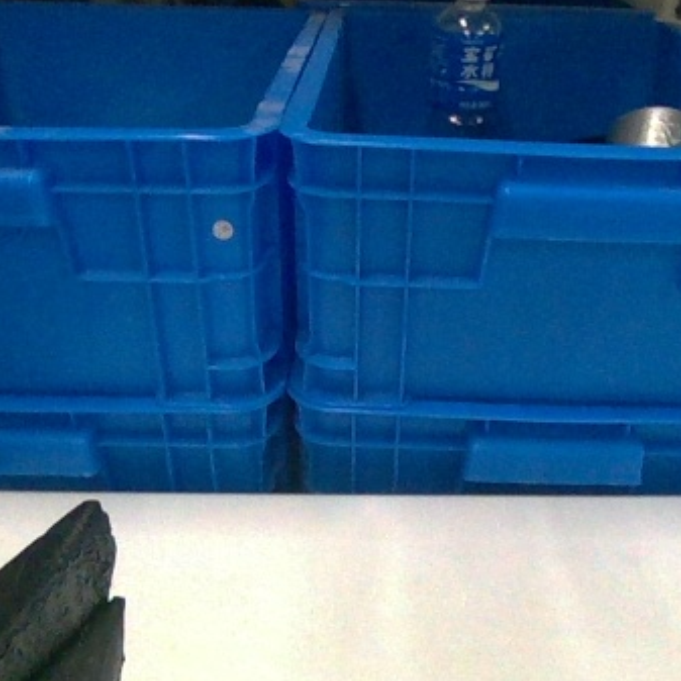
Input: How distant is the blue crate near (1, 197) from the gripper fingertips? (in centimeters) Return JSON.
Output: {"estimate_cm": 35.7}
